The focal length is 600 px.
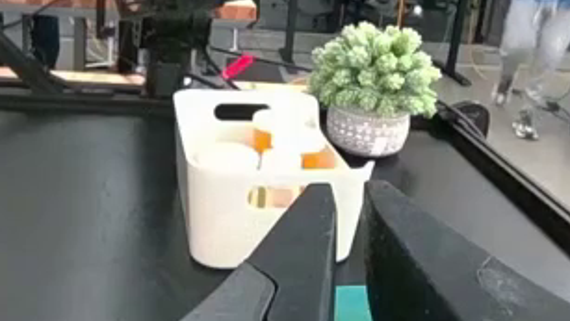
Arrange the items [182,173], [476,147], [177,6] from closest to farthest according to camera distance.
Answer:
[182,173]
[177,6]
[476,147]

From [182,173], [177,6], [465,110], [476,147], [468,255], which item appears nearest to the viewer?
[468,255]

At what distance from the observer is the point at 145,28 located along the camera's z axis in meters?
0.63

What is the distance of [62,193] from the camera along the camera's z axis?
1.733ft

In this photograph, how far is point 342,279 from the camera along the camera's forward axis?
442 mm

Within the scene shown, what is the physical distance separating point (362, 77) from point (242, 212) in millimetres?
254

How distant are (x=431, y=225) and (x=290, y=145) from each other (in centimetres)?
42.3

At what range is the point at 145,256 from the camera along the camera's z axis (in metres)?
0.45

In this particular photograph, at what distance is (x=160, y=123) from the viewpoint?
72.6 cm

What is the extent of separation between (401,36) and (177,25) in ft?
0.86

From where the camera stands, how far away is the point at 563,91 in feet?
14.45

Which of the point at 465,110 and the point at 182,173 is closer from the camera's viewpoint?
the point at 182,173

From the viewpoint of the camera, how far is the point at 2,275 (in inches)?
16.20

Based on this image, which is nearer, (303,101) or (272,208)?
(272,208)

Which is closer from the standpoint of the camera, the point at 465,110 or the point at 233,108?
the point at 233,108

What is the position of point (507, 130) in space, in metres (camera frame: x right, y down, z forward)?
(1.371, -0.185, 3.683)

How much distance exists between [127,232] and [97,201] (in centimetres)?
5.9

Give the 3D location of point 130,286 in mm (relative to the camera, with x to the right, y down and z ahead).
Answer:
(-102, 83, 413)

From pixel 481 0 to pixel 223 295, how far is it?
5.18 metres

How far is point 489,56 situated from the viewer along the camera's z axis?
5.00 m

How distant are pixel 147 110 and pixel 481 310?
706 millimetres

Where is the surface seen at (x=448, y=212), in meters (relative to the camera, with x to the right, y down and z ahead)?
(0.152, 0.047, 0.563)

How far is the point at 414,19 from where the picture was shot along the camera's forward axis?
15.617 ft
